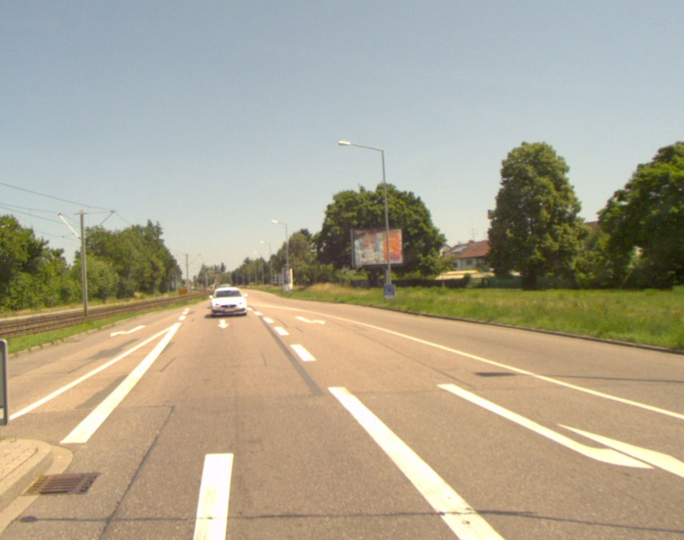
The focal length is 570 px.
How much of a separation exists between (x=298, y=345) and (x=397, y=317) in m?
11.7

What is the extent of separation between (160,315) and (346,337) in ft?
61.9

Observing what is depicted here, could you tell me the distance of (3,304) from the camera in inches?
1754

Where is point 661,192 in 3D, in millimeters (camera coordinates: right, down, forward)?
(21154, -5138, 43056)

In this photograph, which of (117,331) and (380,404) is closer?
(380,404)

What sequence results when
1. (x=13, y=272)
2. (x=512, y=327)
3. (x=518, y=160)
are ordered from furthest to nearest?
1. (x=518, y=160)
2. (x=13, y=272)
3. (x=512, y=327)

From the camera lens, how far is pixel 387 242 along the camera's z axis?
4239 centimetres

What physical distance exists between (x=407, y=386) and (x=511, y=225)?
5330cm

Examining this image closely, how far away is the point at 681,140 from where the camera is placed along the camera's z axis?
4896cm

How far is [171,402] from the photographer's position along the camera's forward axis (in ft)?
26.2

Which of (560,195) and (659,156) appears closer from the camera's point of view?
(659,156)

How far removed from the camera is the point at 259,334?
18333 mm

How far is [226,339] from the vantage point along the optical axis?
16947 mm

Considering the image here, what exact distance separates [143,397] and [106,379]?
2.32m

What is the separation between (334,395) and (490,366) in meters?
3.99

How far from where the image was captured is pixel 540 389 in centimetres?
895

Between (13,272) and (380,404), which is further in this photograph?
(13,272)

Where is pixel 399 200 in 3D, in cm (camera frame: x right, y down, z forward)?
(692, -925, 7919)

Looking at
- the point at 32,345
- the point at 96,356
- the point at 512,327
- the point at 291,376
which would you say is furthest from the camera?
the point at 512,327

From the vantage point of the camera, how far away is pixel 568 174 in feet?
196

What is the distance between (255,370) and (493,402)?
464 cm

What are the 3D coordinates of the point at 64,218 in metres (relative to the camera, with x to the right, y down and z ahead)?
(-19.35, -3.57, 36.62)

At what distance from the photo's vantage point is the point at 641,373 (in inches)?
419
